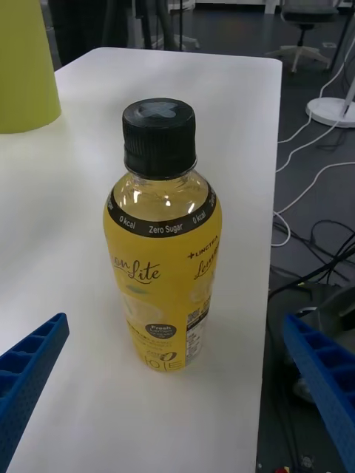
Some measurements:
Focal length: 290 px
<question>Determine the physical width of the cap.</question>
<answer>2.8 cm</answer>
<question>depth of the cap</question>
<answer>10.8 cm</answer>
